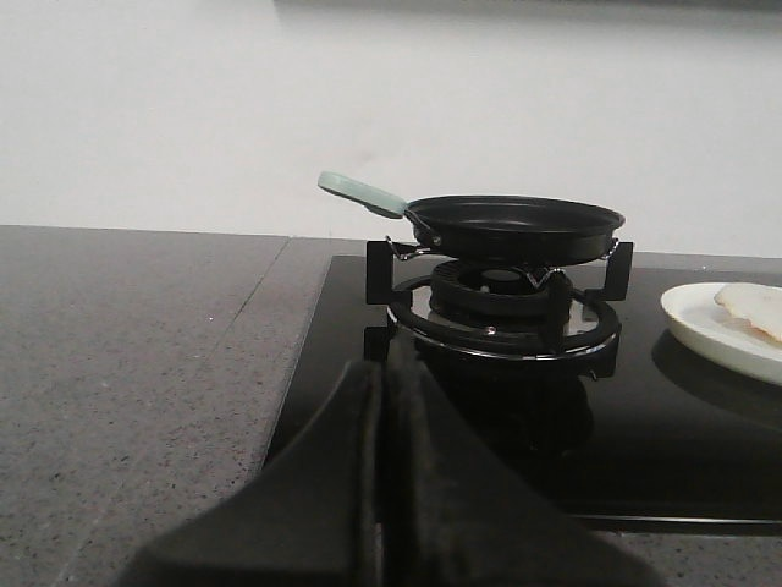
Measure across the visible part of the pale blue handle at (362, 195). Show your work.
Actual span ≈ 6.1 cm
Opposite edges: (319, 179), (404, 211)
Span in the image = √((404 - 319)² + (211 - 179)²) = 91 px
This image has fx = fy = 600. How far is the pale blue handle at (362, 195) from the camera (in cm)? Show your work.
Depth = focal length × actual span / span in the image = 600 × 6.1 / 91 = 40.2 cm
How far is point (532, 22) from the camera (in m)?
0.675
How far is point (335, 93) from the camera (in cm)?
69.6
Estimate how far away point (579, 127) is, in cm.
71.1
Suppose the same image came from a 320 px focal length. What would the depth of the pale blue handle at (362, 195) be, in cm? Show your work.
Depth = focal length × actual span / span in the image = 320 × 6.1 / 91 = 21.5 cm
